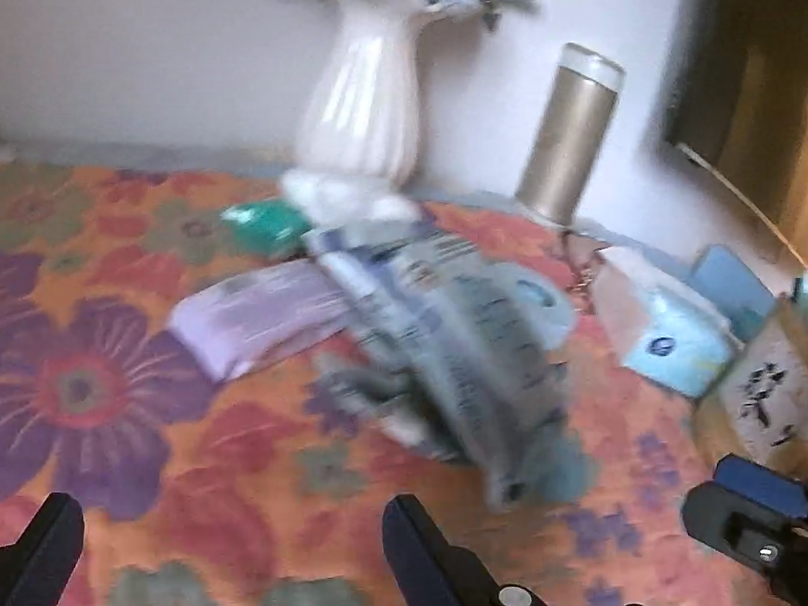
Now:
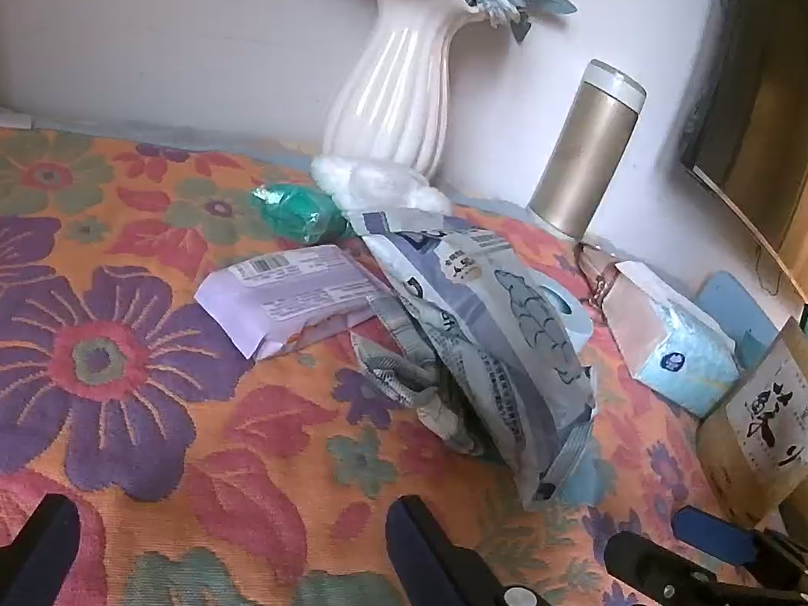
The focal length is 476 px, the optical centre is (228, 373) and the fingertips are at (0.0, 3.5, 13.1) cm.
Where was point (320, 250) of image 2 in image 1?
[291, 265]
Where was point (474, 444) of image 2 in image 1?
[444, 449]
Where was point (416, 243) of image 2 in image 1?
[376, 257]
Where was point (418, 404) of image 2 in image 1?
[382, 414]
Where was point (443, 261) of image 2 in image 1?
[400, 274]
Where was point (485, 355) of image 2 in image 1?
[448, 362]
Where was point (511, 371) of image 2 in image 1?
[471, 377]
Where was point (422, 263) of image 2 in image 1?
[381, 277]
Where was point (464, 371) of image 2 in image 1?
[429, 379]
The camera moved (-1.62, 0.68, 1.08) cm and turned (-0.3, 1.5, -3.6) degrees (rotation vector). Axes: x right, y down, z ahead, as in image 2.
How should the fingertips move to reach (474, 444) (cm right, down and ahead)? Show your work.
Same point in image 1: (444, 449)
Lens distortion: too large to triangulate
Estimated depth: about 16.4 cm
Right of the camera: about 9.5 cm
Down from the camera: about 2.7 cm
Offset = (right, down, depth) - fingertips = (9.5, 2.7, 16.4) - (0.0, 3.5, 13.1) = (9.5, -0.8, 3.3) cm
If I closed now, would that point be between the fingertips? no
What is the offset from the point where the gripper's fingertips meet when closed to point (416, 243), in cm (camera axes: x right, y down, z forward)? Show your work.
Same point in image 1: (376, 257)
Lens distortion: too large to triangulate
Estimated depth: about 16.2 cm
Right of the camera: about 7.0 cm
Down from the camera: about -4.8 cm
Offset = (right, down, depth) - fingertips = (7.0, -4.8, 16.2) - (0.0, 3.5, 13.1) = (7.0, -8.3, 3.1) cm
If I closed now, would that point be between the fingertips? no
